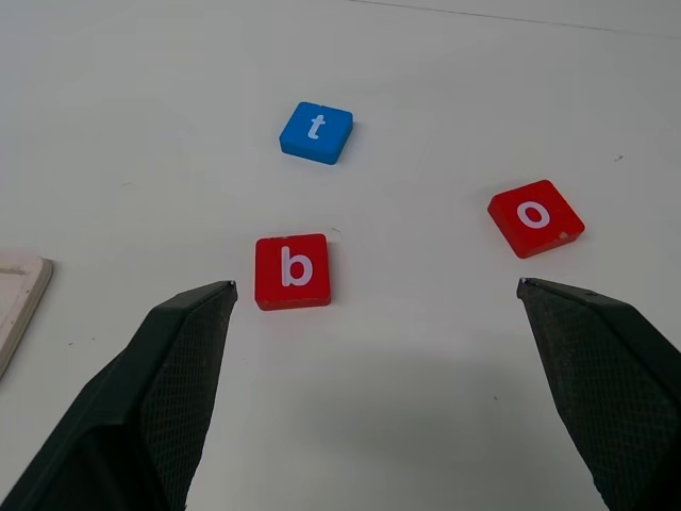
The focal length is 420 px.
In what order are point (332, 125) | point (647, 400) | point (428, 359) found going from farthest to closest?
point (332, 125) > point (428, 359) > point (647, 400)

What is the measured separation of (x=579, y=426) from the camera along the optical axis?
0.259 feet

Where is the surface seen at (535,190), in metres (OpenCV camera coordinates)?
(0.096, -0.032, 0.200)

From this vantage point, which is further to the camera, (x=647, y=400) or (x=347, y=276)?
(x=347, y=276)

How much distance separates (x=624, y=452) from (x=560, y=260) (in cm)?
14.5

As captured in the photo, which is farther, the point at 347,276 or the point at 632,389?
the point at 347,276

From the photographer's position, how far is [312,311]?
0.18m

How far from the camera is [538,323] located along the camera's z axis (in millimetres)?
96

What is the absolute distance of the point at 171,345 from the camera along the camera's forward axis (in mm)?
68

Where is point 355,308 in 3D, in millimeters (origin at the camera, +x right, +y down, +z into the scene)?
(9, 23, 185)

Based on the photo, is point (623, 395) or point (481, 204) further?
point (481, 204)

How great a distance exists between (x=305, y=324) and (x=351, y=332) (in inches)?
0.79

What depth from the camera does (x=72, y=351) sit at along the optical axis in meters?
0.18

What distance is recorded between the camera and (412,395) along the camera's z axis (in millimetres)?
161

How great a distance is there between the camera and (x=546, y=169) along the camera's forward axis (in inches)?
8.73

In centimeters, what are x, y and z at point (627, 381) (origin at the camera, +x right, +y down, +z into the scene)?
(4.7, 2.0, 6.7)

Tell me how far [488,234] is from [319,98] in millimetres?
128

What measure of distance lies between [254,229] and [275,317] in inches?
1.89

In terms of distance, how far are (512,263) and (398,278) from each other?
54 millimetres

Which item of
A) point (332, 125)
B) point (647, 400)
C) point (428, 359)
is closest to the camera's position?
point (647, 400)

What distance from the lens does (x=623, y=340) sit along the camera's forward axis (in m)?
0.07

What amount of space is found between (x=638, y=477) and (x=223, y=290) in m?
0.08

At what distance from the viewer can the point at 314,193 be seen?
0.711 feet
